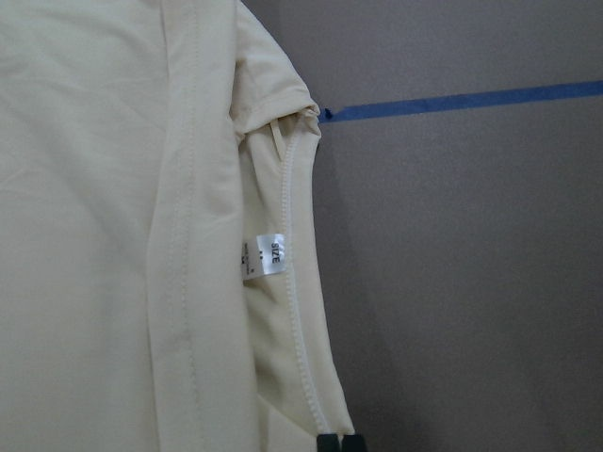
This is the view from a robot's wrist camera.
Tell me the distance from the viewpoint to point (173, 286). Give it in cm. I'd say 20.0 cm.
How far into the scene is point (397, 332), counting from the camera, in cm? 20.2 cm.
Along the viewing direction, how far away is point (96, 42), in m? Maybe 0.285 m.
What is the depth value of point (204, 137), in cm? 23.3 cm or so.
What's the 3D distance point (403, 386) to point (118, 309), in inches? About 5.5 in.
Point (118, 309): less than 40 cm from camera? yep
